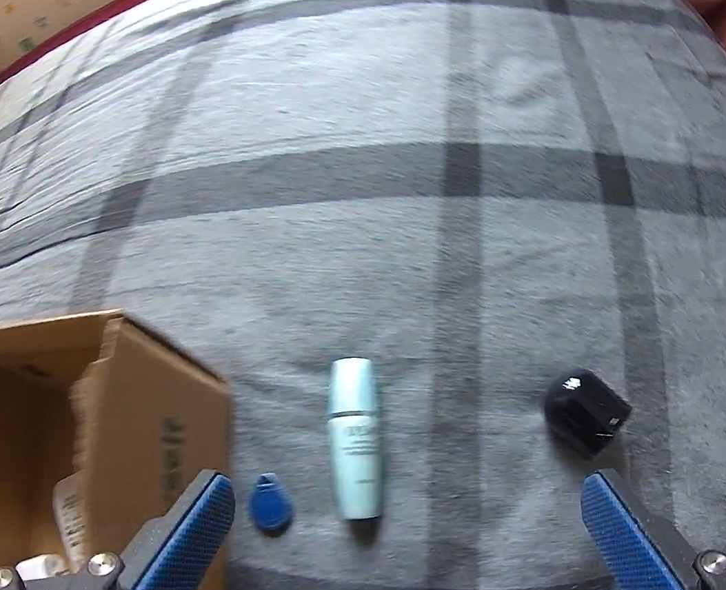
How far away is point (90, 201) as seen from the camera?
0.370 m

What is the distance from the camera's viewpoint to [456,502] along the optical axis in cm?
19.9

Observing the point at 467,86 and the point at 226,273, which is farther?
the point at 467,86

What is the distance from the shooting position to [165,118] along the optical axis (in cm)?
39.8

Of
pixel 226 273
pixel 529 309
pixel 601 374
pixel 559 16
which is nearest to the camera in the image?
pixel 601 374

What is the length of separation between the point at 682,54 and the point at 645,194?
0.254m

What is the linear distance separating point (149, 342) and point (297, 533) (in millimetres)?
130

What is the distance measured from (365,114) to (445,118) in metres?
0.067

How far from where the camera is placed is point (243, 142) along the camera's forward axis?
0.348m

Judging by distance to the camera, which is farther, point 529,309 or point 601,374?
point 529,309

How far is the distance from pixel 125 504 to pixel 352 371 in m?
0.135

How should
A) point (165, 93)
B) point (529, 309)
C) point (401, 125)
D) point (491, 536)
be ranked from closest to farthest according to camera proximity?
point (491, 536) < point (529, 309) < point (401, 125) < point (165, 93)

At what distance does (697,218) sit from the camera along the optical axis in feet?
0.790

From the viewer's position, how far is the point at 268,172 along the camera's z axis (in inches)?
12.80

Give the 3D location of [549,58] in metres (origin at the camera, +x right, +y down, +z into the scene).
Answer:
(0.171, -0.238, 0.339)

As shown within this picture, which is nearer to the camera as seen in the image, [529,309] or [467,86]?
[529,309]

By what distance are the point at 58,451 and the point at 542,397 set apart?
351 millimetres

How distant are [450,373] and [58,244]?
40.4 cm

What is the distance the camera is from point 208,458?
0.210 metres

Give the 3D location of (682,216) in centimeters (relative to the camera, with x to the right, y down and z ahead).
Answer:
(23.0, -6.7, 24.4)

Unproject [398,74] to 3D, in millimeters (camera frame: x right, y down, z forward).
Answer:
(27, -203, 353)

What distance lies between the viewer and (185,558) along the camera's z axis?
0.077 m

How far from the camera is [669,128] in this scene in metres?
0.280
